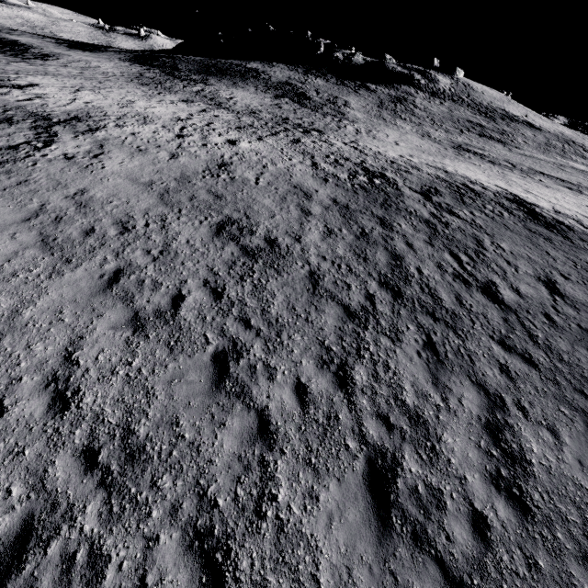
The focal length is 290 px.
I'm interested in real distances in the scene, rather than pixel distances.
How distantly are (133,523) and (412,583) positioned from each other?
15.1 feet

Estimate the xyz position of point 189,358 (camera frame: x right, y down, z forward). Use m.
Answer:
(-2.45, 1.52, 6.89)

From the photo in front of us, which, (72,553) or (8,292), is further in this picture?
(8,292)

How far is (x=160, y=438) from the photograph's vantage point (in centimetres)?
563

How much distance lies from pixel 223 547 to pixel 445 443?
4842 mm

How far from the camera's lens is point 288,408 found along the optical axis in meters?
6.47

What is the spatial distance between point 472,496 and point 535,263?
10.9 meters

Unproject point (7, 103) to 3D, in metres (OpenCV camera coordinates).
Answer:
(-16.02, -10.67, 16.45)

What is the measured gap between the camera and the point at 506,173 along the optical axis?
1139 inches

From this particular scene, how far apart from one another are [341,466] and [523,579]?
341 centimetres

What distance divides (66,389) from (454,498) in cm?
798

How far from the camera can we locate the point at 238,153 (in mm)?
17141

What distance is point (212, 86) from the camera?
4328 cm

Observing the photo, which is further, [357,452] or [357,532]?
[357,452]

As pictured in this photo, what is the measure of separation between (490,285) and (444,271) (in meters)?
1.69

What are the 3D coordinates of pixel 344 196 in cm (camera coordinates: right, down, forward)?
(254, -496, 1491)

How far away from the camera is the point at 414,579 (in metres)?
4.82

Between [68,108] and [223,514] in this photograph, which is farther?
[68,108]

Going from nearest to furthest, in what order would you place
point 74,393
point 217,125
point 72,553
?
point 72,553, point 74,393, point 217,125

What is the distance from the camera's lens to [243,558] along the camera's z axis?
466 cm

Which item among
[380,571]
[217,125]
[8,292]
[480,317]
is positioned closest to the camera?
[380,571]

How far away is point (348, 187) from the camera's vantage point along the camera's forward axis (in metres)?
15.8

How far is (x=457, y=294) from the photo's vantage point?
33.6 feet
